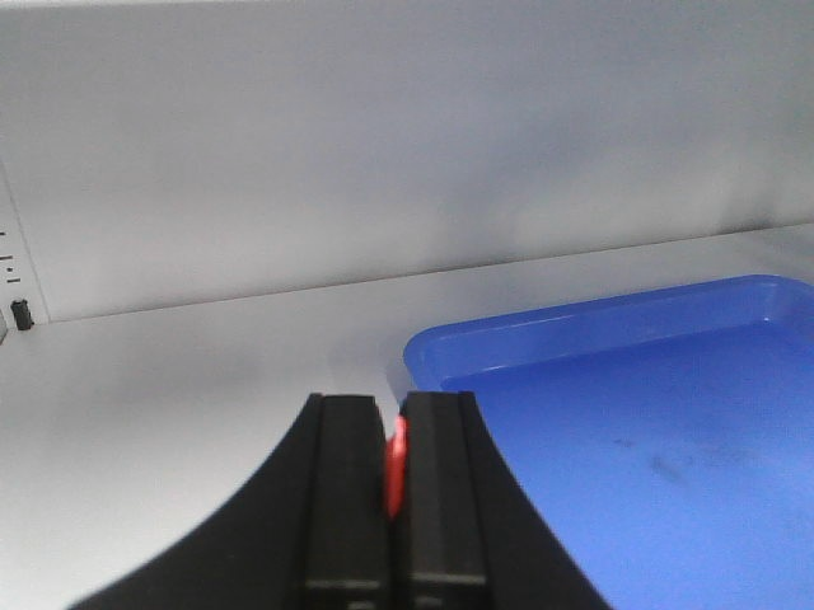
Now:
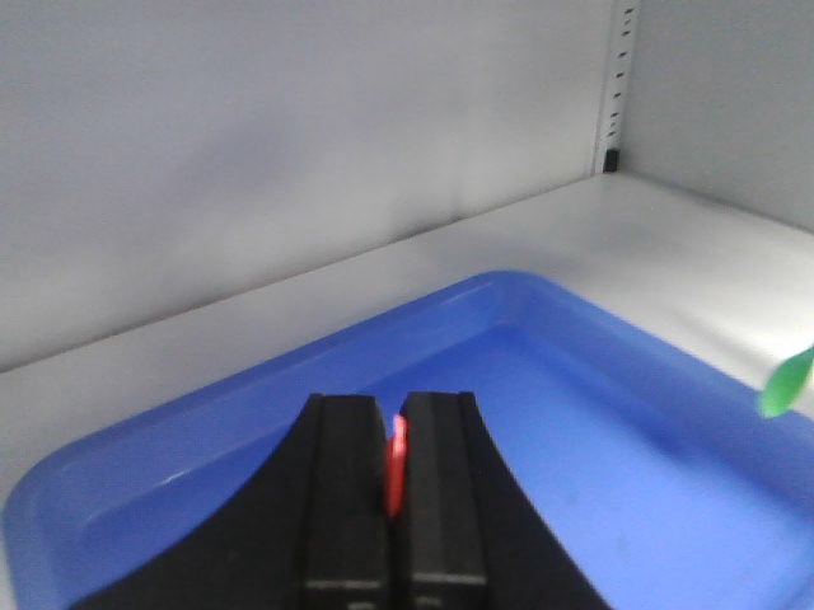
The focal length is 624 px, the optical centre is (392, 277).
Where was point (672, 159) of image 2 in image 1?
out of view
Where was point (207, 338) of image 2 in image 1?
[505, 286]
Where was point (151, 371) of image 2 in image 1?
[467, 300]
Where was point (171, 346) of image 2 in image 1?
[478, 286]
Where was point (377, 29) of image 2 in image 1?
[691, 59]
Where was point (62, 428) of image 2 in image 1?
[411, 322]
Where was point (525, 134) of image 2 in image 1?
[805, 166]
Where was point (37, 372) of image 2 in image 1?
[386, 284]
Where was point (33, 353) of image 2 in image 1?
[381, 271]
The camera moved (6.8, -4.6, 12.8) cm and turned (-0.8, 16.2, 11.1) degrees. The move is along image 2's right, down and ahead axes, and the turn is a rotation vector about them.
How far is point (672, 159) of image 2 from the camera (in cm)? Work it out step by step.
In image 1: out of view, so can't triangulate
Depth ≈ 61.8 cm
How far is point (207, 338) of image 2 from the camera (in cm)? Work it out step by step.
In image 1: (505, 286)
Lens distortion: small
Corrected for the turn = (505, 286) rotated by (0.8, -16.2, -11.1) degrees = (327, 273)
Disparity in x = 327 - 207 = 120 px
Pixels from centre = 327 - 392 = -65 px
Depth = (focal length · move right - pixels from centre · move ahead) / disparity = (624 · 6.8 - (-65) · 12.8) / 120 = (4243.2 - (-832)) / 120 = 5075.2 / 120 = 42.3 cm
